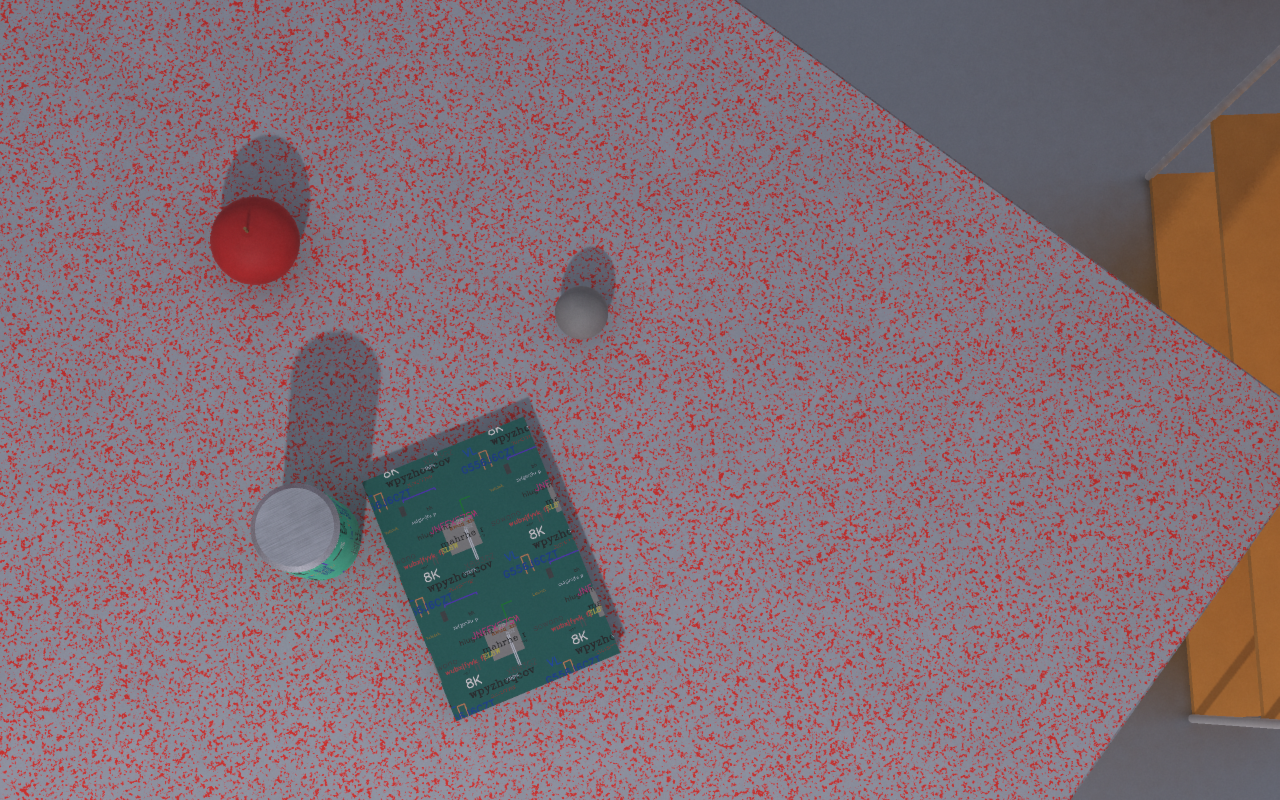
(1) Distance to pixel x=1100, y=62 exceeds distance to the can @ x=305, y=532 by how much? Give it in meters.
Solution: 1.2 meters
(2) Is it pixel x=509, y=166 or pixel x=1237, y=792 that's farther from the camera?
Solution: Pixel x=1237, y=792
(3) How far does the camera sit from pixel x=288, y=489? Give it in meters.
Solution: 1.4 meters
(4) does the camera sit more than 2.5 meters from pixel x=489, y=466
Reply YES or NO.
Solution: NO
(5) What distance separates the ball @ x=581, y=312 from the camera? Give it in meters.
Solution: 1.5 meters
